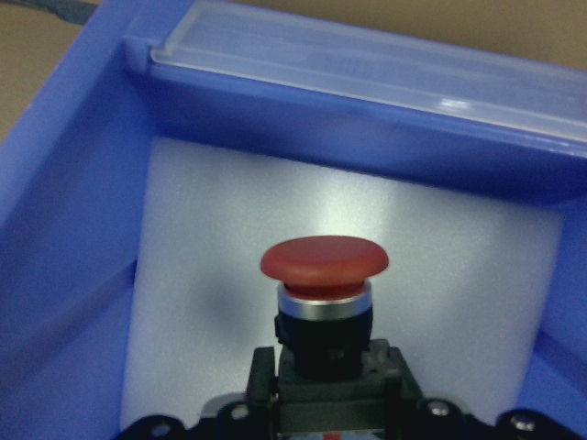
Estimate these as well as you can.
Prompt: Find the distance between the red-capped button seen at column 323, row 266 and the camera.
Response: It's about 0.135 m away.

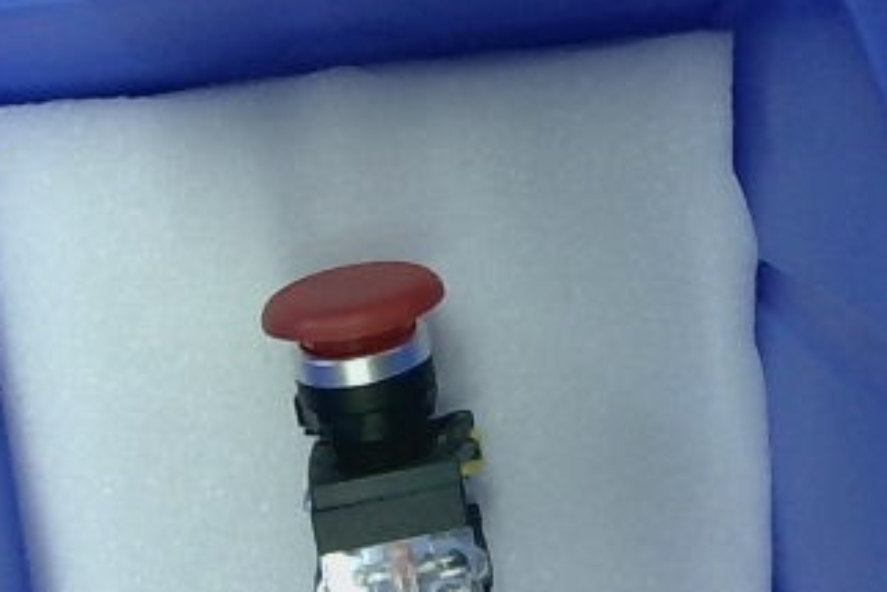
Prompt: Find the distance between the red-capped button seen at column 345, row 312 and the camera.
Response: It's about 0.250 m away.

